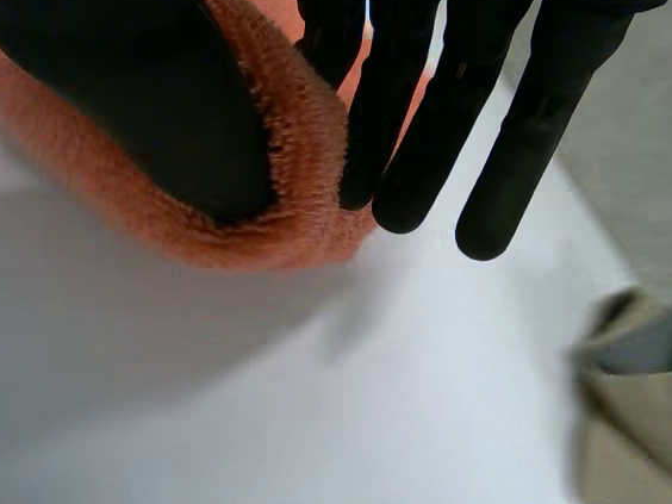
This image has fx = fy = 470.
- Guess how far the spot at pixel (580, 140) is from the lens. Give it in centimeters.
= 57.7
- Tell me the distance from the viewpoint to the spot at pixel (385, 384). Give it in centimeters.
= 17.8
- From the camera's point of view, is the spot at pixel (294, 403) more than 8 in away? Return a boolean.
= false
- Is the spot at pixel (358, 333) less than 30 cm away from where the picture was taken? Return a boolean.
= true
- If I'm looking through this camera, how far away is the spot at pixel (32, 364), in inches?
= 4.1
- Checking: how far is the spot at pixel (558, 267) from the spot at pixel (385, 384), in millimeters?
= 259
